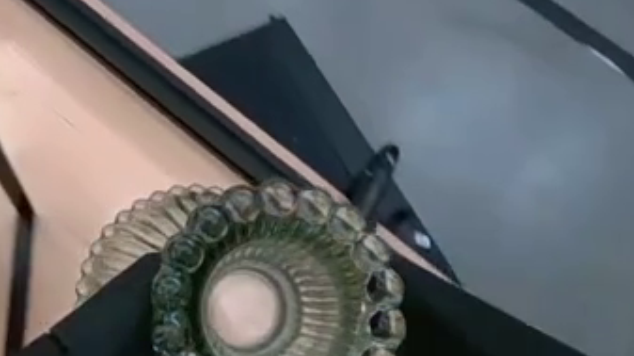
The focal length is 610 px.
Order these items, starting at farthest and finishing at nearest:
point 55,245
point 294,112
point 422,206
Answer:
point 422,206, point 294,112, point 55,245

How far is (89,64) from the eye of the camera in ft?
1.324

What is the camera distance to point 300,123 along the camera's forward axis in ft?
2.736

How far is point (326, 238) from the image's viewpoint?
0.314 feet

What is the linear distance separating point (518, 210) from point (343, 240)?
148.4 centimetres

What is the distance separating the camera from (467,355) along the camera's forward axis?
0.078m

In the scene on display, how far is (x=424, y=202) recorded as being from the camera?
143.4cm

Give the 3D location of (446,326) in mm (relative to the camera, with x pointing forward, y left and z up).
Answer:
(83, -17, -19)

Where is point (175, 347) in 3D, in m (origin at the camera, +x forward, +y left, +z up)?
(0.085, 0.020, -0.024)

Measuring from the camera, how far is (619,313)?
149.3 centimetres

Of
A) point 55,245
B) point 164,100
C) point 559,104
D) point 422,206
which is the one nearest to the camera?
point 55,245

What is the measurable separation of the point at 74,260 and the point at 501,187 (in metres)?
1.289

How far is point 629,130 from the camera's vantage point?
1683mm

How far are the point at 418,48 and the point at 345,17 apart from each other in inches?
7.82

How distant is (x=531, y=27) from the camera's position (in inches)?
67.33

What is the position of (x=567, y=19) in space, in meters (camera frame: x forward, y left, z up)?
(1.758, -0.662, 0.425)

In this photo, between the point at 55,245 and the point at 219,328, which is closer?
the point at 219,328

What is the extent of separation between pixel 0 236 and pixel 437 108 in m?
1.296

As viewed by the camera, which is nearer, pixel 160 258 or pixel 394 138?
pixel 160 258

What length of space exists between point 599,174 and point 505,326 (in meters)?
1.662

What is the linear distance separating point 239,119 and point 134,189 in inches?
3.32

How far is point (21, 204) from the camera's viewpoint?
0.338m

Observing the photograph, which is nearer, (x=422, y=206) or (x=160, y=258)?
(x=160, y=258)
